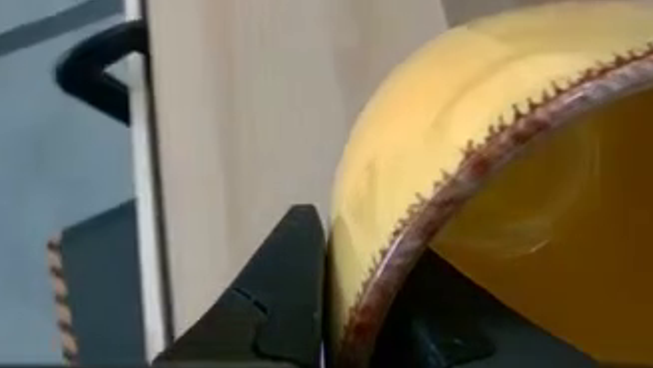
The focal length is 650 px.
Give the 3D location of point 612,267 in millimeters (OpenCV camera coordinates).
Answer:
(58, 16, 137)

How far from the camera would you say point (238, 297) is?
0.242ft

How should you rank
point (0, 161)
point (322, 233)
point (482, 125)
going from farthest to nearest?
point (0, 161) > point (322, 233) > point (482, 125)

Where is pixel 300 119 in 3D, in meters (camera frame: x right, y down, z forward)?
(-0.016, -0.040, 0.390)

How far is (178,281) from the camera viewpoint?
0.39 m

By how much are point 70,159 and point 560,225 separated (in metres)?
1.56

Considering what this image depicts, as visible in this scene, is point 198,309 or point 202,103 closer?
point 198,309

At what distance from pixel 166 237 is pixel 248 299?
34.1 cm

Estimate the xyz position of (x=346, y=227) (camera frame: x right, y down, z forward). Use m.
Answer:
(0.002, 0.006, 0.088)

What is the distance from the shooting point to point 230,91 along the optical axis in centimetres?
40.9

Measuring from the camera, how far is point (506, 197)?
0.15 metres

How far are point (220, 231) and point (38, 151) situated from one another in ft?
4.48

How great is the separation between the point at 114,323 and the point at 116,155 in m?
0.39

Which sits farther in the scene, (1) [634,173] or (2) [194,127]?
(2) [194,127]

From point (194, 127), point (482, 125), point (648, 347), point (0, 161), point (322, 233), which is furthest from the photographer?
point (0, 161)

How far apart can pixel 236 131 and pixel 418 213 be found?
0.34 m

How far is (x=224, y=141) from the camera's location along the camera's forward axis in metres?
0.40

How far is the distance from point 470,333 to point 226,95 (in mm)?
357

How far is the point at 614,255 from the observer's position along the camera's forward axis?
0.450ft

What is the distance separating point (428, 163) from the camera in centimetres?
7.0

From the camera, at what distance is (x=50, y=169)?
1.56 meters

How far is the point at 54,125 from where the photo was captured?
5.195 ft

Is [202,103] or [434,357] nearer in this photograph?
[434,357]
